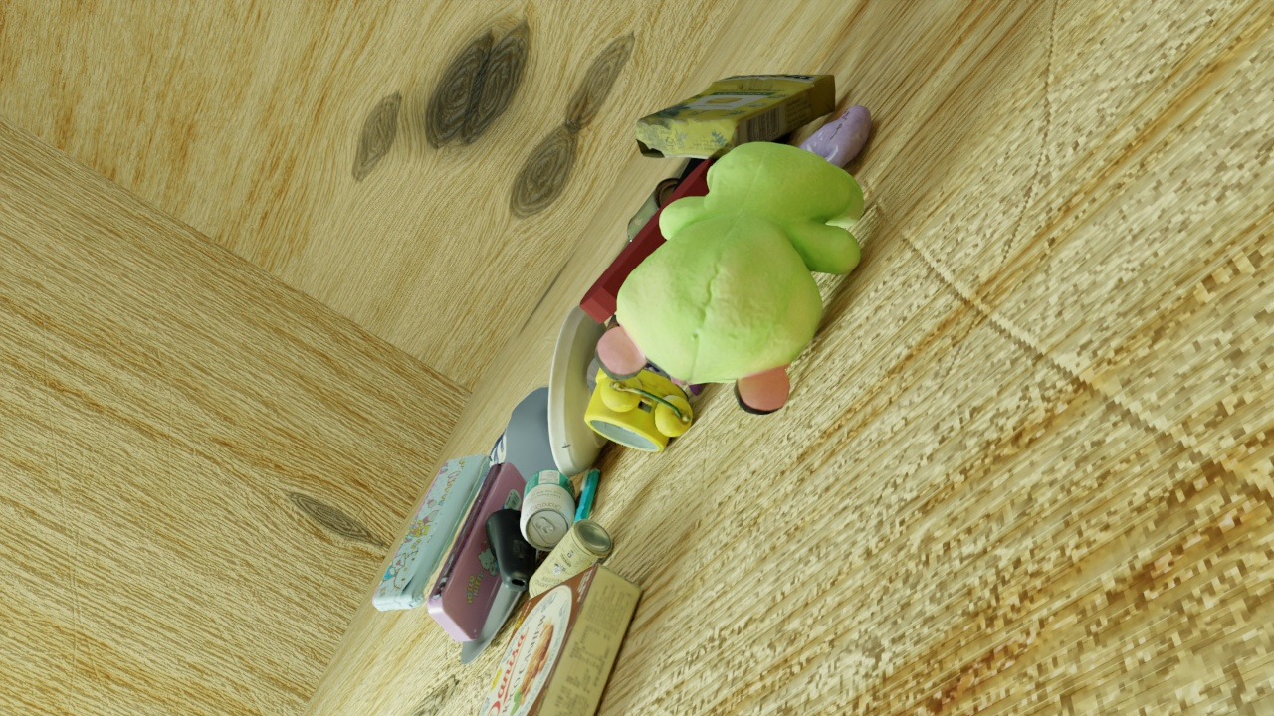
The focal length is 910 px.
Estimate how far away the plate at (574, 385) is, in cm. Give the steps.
Opposite edges: (574, 307), (577, 475)
Actual size ≈ 17.7 cm
Apparent size = sqrt((577 - 574)^2 + (475 - 307)^2) = 168 px
Distance = focal length * actual size / apparent size = 910 * 17.7 / 168 = 95.9 cm
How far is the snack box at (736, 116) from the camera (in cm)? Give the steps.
Opposite edges: (637, 141), (834, 86)
Actual size ≈ 19.7 cm
Apparent size = sqrt((834 - 637)^2 + (141 - 86)^2) = 205 px
Distance = focal length * actual size / apparent size = 910 * 19.7 / 205 = 87.4 cm
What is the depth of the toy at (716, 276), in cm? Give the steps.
Opposite edges: (803, 149), (681, 380)
Actual size ≈ 17.8 cm
Apparent size = sqrt((803 - 681)^2 + (380 - 149)^2) = 261 px
Distance = focal length * actual size / apparent size = 910 * 17.8 / 261 = 62.1 cm
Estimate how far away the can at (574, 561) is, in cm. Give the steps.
Opposite edges: (528, 585), (612, 540)
Actual size ≈ 8.1 cm
Apparent size = sqrt((612 - 528)^2 + (585 - 540)^2) = 95 px
Distance = focal length * actual size / apparent size = 910 * 8.1 / 95 = 77.6 cm
